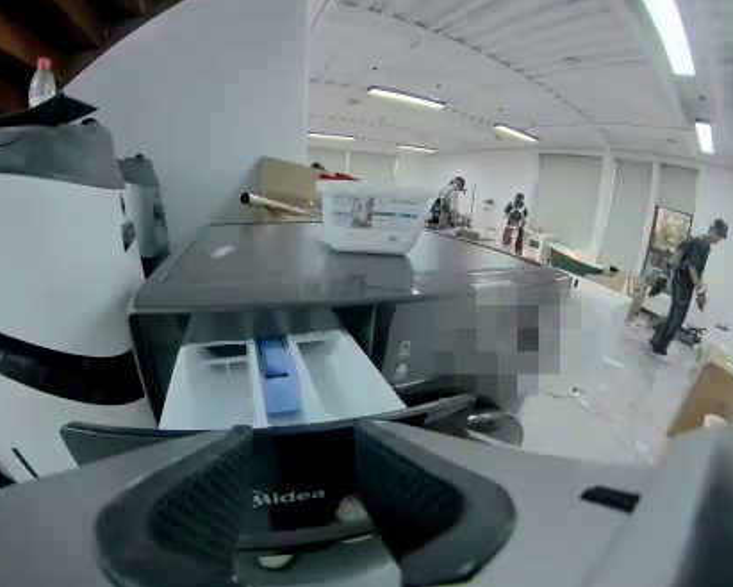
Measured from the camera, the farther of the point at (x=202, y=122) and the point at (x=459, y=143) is the point at (x=459, y=143).
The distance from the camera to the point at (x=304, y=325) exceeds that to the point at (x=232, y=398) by 3.9 centimetres.
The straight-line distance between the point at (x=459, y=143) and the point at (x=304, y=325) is 600.0 centimetres.
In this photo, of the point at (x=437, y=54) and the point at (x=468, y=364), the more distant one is the point at (x=437, y=54).
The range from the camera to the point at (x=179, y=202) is 120.6 centimetres.
